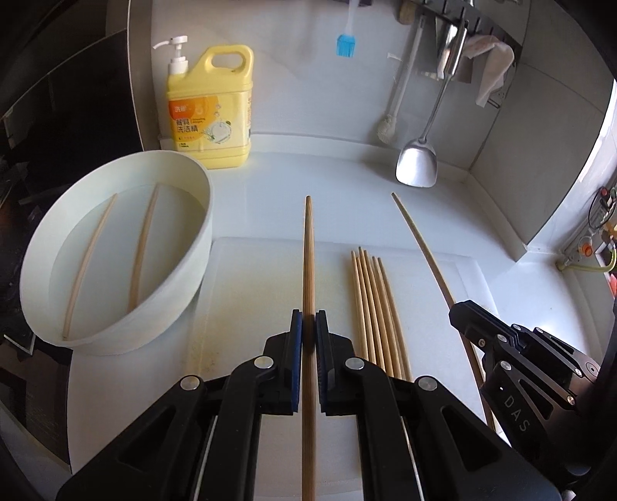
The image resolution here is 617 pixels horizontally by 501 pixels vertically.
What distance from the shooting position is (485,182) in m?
0.45

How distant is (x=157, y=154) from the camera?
0.875 ft

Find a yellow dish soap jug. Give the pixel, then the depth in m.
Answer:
(210,112), 0.288 m

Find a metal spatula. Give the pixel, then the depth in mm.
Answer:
(418, 164), 395 mm

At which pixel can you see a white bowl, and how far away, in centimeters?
(185, 278), 17.9 centimeters

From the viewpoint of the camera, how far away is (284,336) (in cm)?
9.7

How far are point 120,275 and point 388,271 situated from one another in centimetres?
31.6

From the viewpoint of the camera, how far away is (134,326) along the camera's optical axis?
0.466ft

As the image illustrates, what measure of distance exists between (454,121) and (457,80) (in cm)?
10.6

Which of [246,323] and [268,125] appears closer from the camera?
[246,323]

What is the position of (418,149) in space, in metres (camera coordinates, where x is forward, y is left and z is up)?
(0.379, -0.208, 0.204)

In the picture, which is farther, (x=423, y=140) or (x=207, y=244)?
(x=423, y=140)

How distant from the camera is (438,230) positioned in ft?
1.18

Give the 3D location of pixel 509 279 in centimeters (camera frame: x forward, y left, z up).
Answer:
(32.4, -37.7, -4.1)

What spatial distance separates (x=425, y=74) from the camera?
0.31 m

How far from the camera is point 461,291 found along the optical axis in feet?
0.90

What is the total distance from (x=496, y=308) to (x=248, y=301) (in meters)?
0.36

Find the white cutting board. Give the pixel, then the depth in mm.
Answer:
(262, 278), 248 mm

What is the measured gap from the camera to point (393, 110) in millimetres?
378

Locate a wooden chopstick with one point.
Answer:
(308,262)

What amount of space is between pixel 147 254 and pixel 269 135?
1.040 feet

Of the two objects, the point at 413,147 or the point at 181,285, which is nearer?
the point at 181,285
